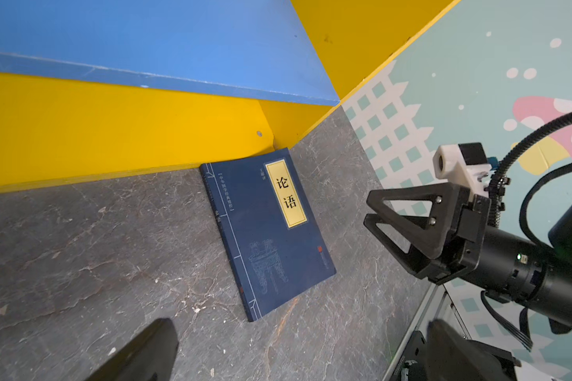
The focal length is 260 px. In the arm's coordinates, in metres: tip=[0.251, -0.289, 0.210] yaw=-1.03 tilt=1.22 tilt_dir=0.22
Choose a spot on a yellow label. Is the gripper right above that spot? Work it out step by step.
Yellow label: pixel (292, 209)
Going straight down, the gripper lands at: (137, 369)
Gap right in the image ~ 0.139 m
Gap up in the image ~ 0.183 m
Image right, in the arm's axes = (cos(yaw), sin(yaw)) = (cos(-1.03), sin(-1.03)) = (0.515, -0.857)
Image up, in the arm's axes = (-sin(yaw), cos(yaw)) = (0.857, 0.515)
Move = gap right * image right + gap up * image up = 0.139 * (0.515, -0.857) + 0.183 * (0.857, 0.515) = (0.228, -0.025) m
Target = tip + move = (0.251, -0.289) + (0.228, -0.025) = (0.479, -0.314) m
Distance to move = sqrt(0.228**2 + (-0.025)**2) = 0.229 m
Lined up (within 0.02 m)? 0.229 >= 0.02, so no
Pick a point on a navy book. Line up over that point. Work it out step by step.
Navy book: pixel (279, 257)
Going straight down, the gripper lands at: (137, 369)
Gap right in the image ~ 0.128 m
Gap up in the image ~ 0.117 m
Image right, in the arm's axes = (cos(yaw), sin(yaw)) = (cos(-1.03), sin(-1.03)) = (0.515, -0.857)
Image up, in the arm's axes = (-sin(yaw), cos(yaw)) = (0.857, 0.515)
Move = gap right * image right + gap up * image up = 0.128 * (0.515, -0.857) + 0.117 * (0.857, 0.515) = (0.166, -0.049) m
Target = tip + move = (0.251, -0.289) + (0.166, -0.049) = (0.417, -0.338) m
Distance to move = sqrt(0.166**2 + (-0.049)**2) = 0.173 m
Lined up before moving (within 0.02 m)? 0.173 >= 0.02, so no
